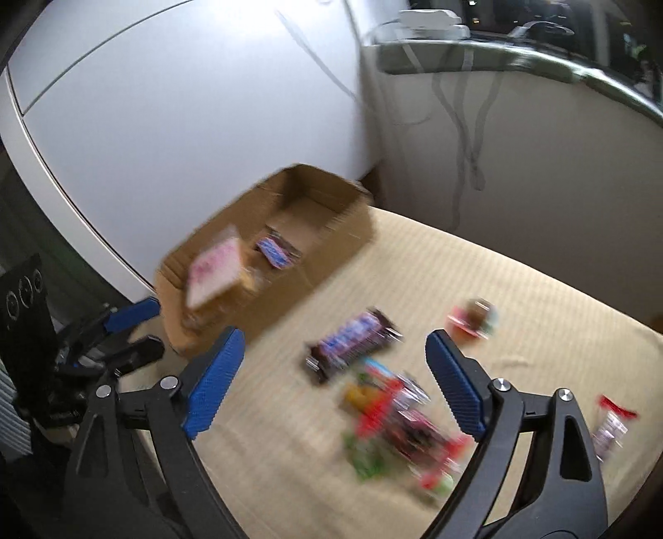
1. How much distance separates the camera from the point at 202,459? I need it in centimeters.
17.5
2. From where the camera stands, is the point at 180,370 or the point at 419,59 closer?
point at 180,370
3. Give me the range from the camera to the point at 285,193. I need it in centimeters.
37.2
